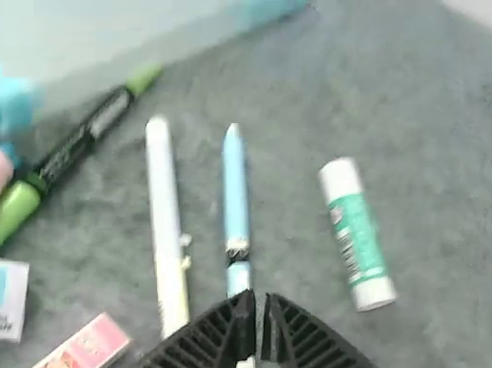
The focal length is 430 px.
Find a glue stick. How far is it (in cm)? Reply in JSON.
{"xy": [355, 234], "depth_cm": 22.7}
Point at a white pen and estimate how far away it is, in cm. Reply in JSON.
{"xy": [164, 220], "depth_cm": 20.0}
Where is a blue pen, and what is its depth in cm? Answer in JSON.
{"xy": [233, 201], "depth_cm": 21.9}
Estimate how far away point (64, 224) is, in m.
0.193
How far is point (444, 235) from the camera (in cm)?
26.7
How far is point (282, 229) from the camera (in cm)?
23.1
